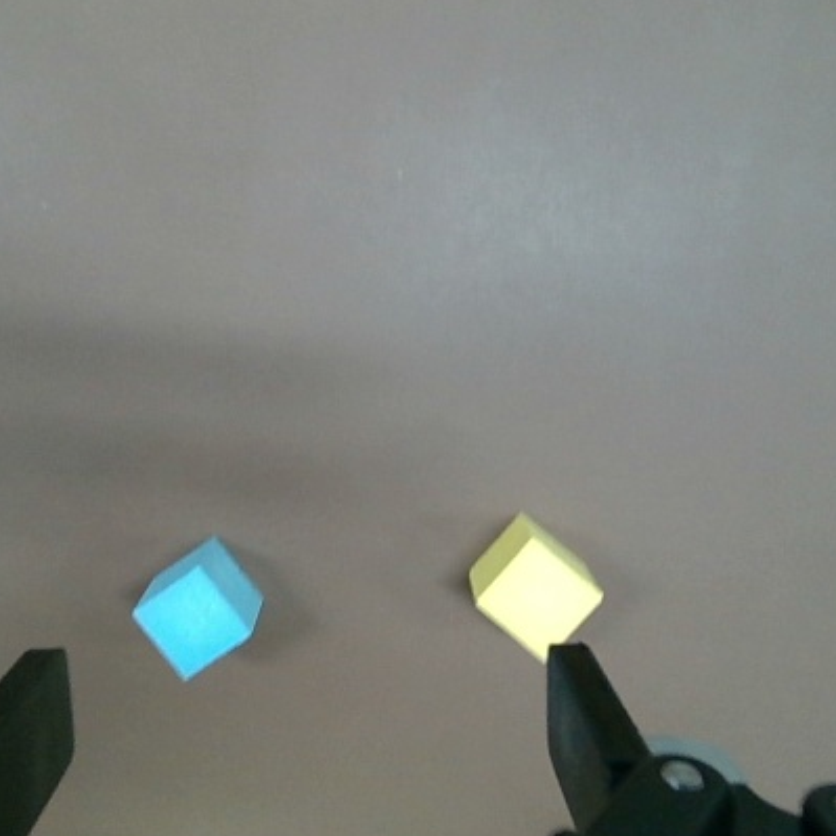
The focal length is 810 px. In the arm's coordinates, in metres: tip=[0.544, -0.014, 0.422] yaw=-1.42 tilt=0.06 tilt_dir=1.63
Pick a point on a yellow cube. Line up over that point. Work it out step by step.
Yellow cube: at (535, 587)
Going straight down, the gripper lands at: (380, 377)
Offset right in the image ~ 0.103 m
Offset up in the image ~ -0.133 m
Image right, in the arm's axes = (cos(yaw), sin(yaw)) = (cos(-1.42), sin(-1.42)) = (0.150, -0.989)
Image up, in the arm's axes = (-sin(yaw), cos(yaw)) = (0.989, 0.150)
Move = offset right * image right + offset up * image up = 0.103 * (0.150, -0.989) + (-0.133) * (0.989, 0.150) = (-0.116, -0.122) m
Goal = tip + move = (0.544, -0.014) + (-0.116, -0.122) = (0.428, -0.136) m
Length of the move = sqrt((-0.116)**2 + (-0.122)**2) = 0.168 m
Lined up before the move (within 0.02 m)? 0.168 >= 0.02, so no
